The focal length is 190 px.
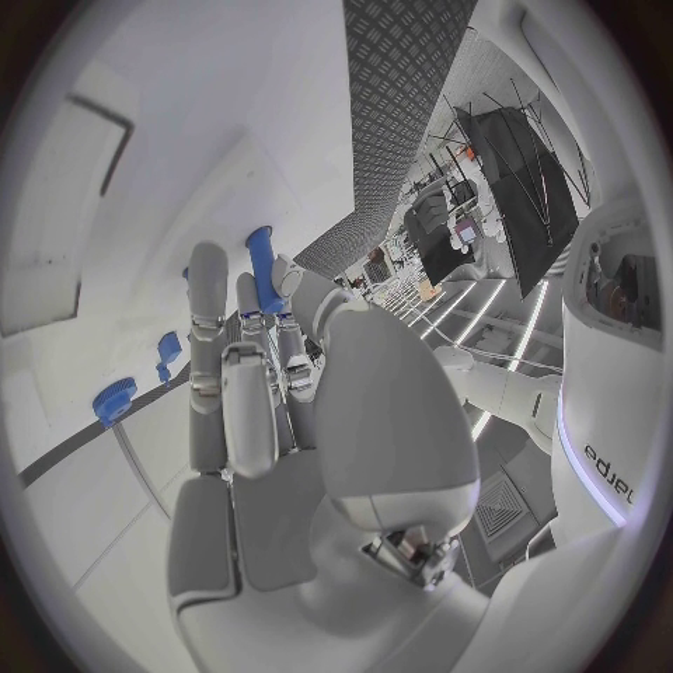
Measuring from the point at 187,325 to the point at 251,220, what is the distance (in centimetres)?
11.6

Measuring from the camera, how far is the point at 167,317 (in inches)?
4.62

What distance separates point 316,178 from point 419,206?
6.069ft

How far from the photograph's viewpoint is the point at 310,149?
0.082m

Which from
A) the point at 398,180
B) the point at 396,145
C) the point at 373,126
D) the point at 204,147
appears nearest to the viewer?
the point at 204,147

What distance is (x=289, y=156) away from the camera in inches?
3.08

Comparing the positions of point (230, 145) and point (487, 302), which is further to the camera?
point (487, 302)

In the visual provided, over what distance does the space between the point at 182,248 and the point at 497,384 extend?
19.76 inches

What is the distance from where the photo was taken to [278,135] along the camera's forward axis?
0.063 metres

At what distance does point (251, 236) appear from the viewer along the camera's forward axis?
0.115 m

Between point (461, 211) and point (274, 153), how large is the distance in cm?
235.1

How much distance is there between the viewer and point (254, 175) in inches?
2.96

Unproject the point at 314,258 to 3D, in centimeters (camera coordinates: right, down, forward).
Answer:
(-2.3, -9.7, 28.1)

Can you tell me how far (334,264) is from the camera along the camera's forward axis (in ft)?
1.273

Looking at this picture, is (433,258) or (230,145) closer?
(230,145)

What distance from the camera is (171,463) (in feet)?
1.924

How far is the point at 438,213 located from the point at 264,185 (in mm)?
1879

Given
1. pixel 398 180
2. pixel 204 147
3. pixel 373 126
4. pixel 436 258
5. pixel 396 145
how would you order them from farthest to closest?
pixel 436 258
pixel 398 180
pixel 396 145
pixel 373 126
pixel 204 147

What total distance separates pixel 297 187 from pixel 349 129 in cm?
4.3

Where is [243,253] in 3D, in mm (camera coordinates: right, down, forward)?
(-65, -50, 128)

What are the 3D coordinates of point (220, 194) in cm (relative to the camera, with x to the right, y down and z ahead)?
(-5.1, -5.3, 7.0)

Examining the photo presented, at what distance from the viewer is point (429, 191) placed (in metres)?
1.289
